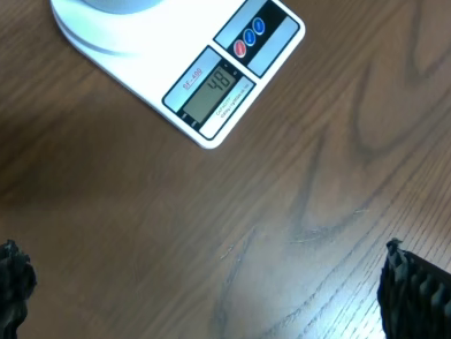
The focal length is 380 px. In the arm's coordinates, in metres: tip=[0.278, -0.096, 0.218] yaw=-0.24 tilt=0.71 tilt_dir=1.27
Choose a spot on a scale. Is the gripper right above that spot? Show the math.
Scale: pixel (195, 52)
Spot straight below the gripper: (194, 246)
Error right in the picture: about -0.002 m
Error up in the picture: about 0.164 m
Picture right, in the arm's axes = (cos(yaw), sin(yaw)) = (cos(-0.24), sin(-0.24)) = (0.971, -0.238)
Picture up, in the arm's axes = (-sin(yaw), cos(yaw)) = (0.238, 0.971)
Move = error right * picture right + error up * picture up = -0.002 * (0.971, -0.238) + 0.164 * (0.238, 0.971) = (0.037, 0.160) m
Goal = tip + move = (0.278, -0.096) + (0.037, 0.160) = (0.315, 0.064) m
Distance to move = sqrt(0.037^2 + 0.160^2) = 0.164 m
Lined up (within 0.02 m)? 0.164 >= 0.02, so no
